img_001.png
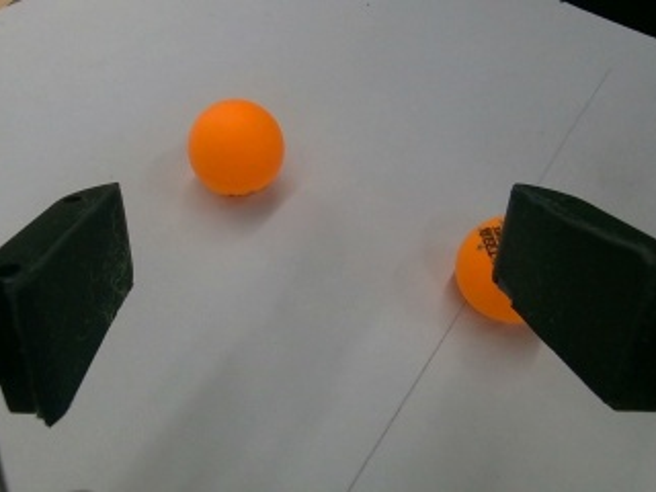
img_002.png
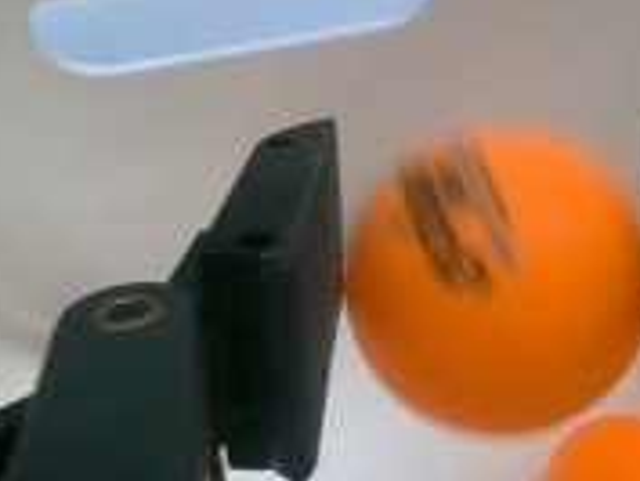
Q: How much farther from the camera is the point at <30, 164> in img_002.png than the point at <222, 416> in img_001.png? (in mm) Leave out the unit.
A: 42
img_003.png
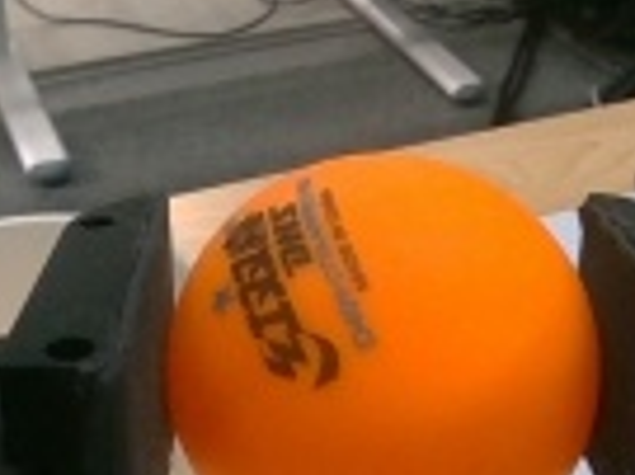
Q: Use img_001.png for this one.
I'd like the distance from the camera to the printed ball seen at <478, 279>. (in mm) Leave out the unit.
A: 163
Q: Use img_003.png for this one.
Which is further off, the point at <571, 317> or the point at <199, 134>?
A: point at <199, 134>
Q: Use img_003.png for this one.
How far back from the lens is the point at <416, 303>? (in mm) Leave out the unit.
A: 94
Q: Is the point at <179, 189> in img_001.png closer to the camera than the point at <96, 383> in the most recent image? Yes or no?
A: No
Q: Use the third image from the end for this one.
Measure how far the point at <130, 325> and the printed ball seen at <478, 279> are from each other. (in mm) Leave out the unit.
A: 126
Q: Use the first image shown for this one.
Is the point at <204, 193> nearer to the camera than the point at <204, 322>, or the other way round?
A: point at <204, 322>
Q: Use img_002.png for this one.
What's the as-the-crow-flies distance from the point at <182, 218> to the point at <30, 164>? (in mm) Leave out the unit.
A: 38
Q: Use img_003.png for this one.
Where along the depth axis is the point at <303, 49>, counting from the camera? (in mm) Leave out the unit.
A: 2100
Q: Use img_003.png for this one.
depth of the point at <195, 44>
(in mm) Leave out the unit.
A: 2059
